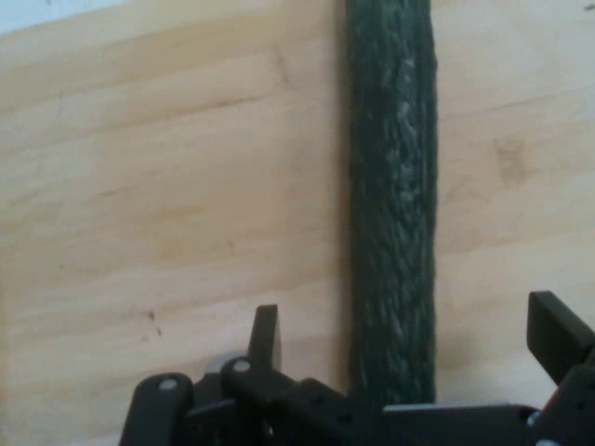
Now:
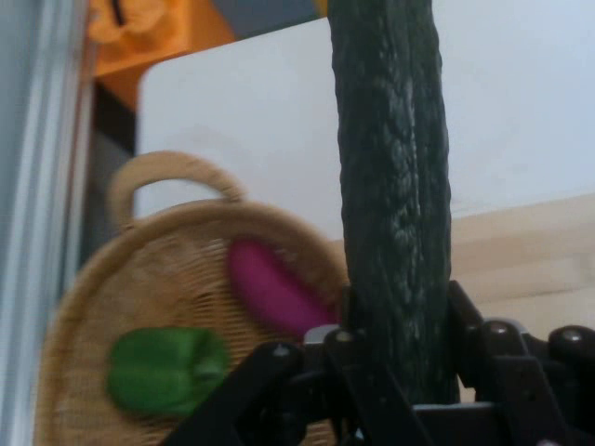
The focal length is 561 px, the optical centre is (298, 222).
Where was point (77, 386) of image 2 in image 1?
out of view
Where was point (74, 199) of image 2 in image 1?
out of view
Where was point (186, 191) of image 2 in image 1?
out of view
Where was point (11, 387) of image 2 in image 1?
out of view
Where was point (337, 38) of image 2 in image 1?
moved
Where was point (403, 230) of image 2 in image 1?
moved
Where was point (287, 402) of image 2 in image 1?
moved
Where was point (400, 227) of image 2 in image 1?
moved
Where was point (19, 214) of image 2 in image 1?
out of view
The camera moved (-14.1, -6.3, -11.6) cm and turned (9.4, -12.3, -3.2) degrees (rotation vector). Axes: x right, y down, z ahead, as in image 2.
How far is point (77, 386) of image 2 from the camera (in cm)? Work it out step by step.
Same point in image 1: out of view, so can't triangulate
Estimated depth ≈ 43.8 cm
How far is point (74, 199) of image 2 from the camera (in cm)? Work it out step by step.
Same point in image 1: out of view, so can't triangulate
Estimated depth ≈ 56.1 cm
